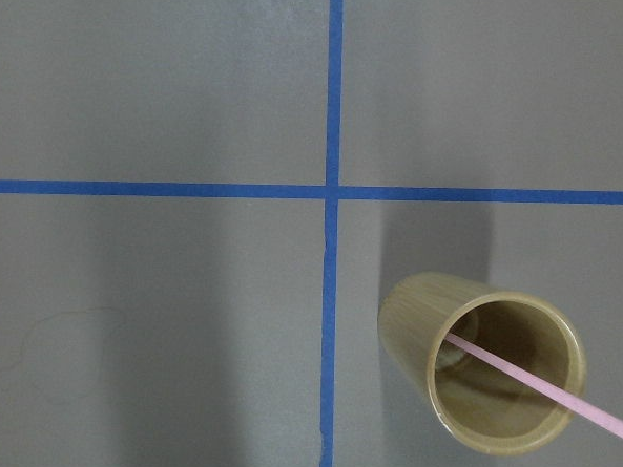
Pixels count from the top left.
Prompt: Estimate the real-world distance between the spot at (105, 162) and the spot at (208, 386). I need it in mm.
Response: It comes to 183mm.

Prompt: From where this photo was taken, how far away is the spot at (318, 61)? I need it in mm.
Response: Estimated at 358mm.

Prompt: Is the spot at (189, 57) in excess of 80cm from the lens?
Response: No

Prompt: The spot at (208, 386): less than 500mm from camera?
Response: Yes

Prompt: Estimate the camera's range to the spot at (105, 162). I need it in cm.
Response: The depth is 35.4cm.

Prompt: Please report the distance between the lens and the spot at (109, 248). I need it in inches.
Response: Maybe 14.0in.

